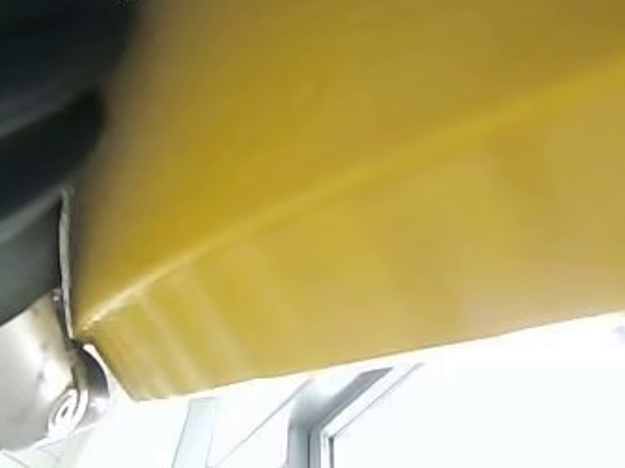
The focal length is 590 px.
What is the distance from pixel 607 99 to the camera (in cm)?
3.8

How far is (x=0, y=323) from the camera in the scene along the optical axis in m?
0.068

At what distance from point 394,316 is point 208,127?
24 mm

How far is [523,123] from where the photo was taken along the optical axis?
0.039 metres

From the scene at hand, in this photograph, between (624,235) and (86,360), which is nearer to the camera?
(624,235)

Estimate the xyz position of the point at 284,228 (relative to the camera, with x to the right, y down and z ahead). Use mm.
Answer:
(-2, 0, 49)

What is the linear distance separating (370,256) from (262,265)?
0.010 metres

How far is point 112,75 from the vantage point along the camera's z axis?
0.196 feet

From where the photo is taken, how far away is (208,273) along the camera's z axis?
0.184 feet

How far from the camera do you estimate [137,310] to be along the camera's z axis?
0.225 ft

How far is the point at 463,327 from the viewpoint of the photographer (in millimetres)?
51

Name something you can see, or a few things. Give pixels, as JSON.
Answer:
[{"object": "dish", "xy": [517, 68]}]

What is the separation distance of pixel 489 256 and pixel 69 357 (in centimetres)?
6.7

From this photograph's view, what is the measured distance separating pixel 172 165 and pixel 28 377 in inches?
1.75

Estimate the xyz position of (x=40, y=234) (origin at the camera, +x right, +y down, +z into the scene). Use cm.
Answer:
(-3.1, 0.0, 6.4)

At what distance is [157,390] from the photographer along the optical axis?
93 mm

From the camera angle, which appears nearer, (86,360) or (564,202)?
(564,202)

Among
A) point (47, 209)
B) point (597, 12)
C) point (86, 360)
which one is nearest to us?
point (597, 12)
